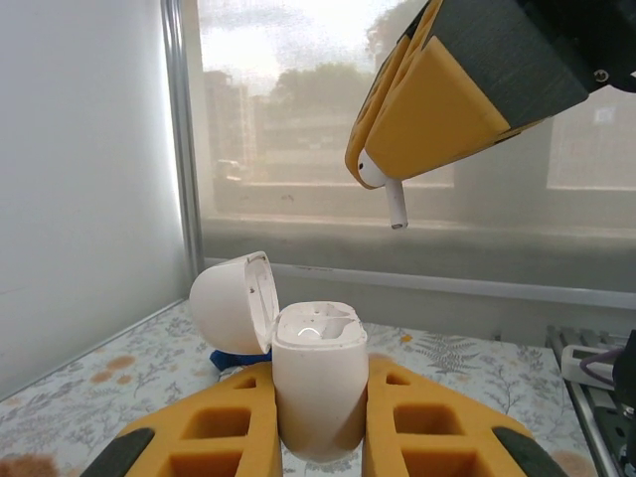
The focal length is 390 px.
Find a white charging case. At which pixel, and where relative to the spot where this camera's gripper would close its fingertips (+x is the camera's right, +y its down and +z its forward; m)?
[318, 383], offset (-0.001, -0.007, -0.019)

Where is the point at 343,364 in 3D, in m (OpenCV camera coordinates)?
(0.006, 0.024, 0.074)

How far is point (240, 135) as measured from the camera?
0.849 metres

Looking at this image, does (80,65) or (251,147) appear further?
(251,147)

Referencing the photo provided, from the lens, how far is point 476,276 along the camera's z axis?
2.455 feet

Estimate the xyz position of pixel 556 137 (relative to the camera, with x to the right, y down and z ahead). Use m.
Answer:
(0.411, -0.171, 0.655)

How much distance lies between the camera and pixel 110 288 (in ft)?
2.407

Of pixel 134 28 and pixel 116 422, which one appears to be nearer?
pixel 116 422

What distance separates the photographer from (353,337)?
0.257ft

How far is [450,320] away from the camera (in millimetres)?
777

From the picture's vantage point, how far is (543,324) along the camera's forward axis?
2.345ft

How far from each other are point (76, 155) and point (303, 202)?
0.428 metres

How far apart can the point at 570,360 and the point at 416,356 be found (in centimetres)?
20.8

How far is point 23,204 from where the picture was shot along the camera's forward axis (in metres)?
0.579

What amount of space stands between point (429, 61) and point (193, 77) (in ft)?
2.814

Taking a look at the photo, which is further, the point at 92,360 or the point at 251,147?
the point at 251,147

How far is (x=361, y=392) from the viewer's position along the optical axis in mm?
77

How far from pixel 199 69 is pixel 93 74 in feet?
0.770
